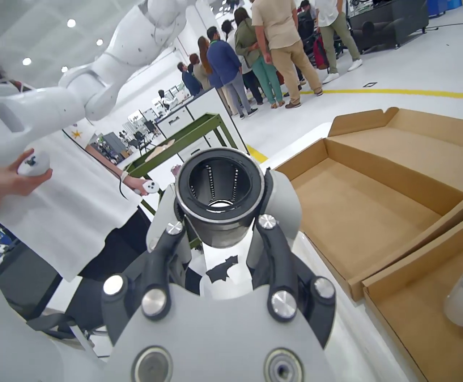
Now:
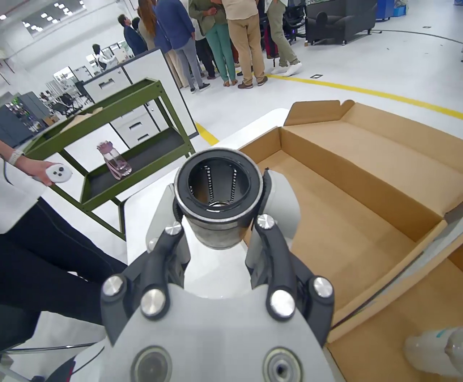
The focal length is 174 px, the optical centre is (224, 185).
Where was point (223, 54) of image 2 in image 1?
[269, 81]
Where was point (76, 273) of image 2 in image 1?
hidden
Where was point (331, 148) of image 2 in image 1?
[371, 150]
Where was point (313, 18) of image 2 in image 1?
[358, 28]
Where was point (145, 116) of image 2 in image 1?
[203, 144]
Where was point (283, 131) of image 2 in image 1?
[328, 141]
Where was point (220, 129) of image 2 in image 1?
[269, 148]
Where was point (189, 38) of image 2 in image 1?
[237, 72]
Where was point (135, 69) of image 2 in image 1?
[196, 106]
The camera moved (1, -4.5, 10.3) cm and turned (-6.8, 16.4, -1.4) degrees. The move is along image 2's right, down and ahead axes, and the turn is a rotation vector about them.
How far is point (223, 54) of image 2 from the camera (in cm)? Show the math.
Same point in image 1: (269, 81)
Lens distortion: small
With the camera's turn undone = (269, 81) rotated by (6.8, -16.4, 1.4) degrees = (223, 56)
Shift in y = 56 - 54 = 2 px, too small to triangulate
Depth by eye ≈ 269.1 cm
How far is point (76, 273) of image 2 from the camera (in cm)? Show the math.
Same point in image 1: hidden, so can't triangulate
Depth by eye ≈ 63.2 cm
